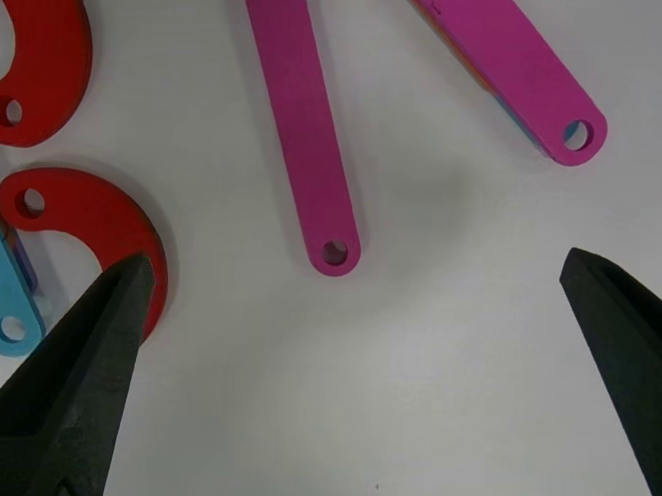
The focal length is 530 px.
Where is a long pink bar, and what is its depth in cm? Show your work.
Pixel: (328, 205)
Opposite edges: (279, 139), (334, 127)
Apparent size = √((334 − 279)² + (139 − 127)²) = 56 px
True size ≈ 1.8 cm
Distance = focal length × true size / apparent size = 530 × 1.8 / 56 = 17.0 cm
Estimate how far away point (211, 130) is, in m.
0.174
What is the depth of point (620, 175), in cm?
18.2
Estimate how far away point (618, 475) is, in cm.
21.3
